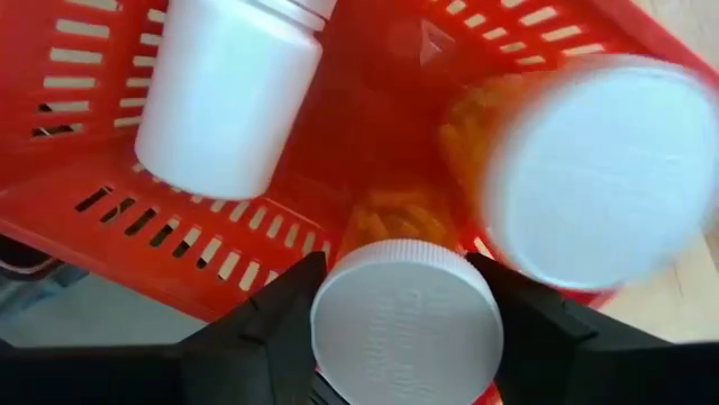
Of the basket near (170,214) and the white cap near (404,327), the one in front from the camera's view is the white cap.
The spot at pixel (582,196) lies at a distance from the all-white bottle near (230,90) of about 3.2in.
The spot at pixel (70,70) appears at a camera distance of 3.4in.
The depth of the spot at pixel (409,116) minus the depth of the spot at pixel (299,314) comes out to 2.2in.
The estimated depth of the all-white bottle near (230,90) from the camera is 3.5in.
The distance of the basket near (170,214) from the white cap near (404,327) is about 3.2in.
The camera is separated from the spot at pixel (582,196) by 2.8in.
Relative to the camera, the spot at pixel (527,96) sits at a depth of 2.8in.
